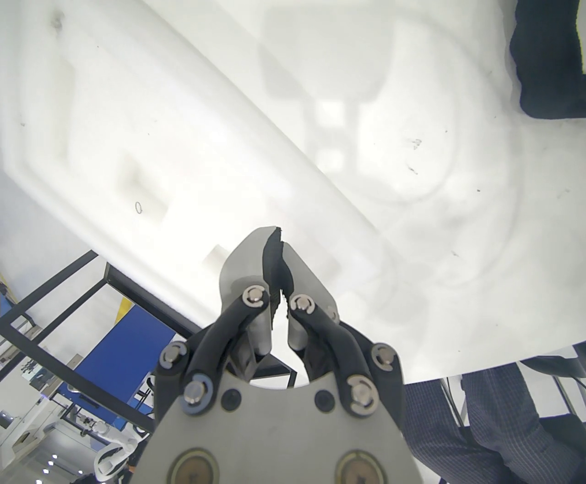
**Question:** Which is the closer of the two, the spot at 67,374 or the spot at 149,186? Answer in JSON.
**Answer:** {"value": "spot at 149,186"}

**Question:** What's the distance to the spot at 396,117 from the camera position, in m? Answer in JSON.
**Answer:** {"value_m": 0.122}

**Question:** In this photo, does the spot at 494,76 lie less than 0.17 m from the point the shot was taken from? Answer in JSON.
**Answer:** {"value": true}

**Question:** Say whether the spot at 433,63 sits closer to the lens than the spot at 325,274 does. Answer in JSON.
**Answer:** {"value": true}

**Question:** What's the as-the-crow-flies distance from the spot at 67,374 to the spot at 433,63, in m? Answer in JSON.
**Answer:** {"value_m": 0.751}

